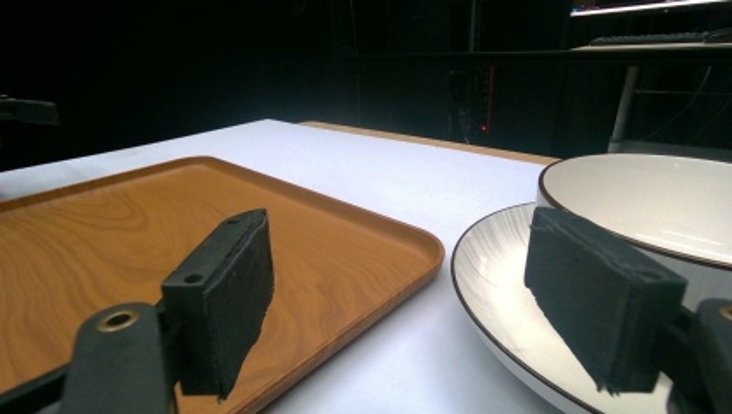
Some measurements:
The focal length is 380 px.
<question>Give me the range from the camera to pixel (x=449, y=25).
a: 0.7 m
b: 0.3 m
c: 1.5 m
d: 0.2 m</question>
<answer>c</answer>
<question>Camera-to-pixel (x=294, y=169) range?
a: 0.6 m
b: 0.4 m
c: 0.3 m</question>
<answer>b</answer>
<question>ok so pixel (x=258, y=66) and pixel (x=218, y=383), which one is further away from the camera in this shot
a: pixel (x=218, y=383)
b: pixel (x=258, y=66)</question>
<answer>b</answer>
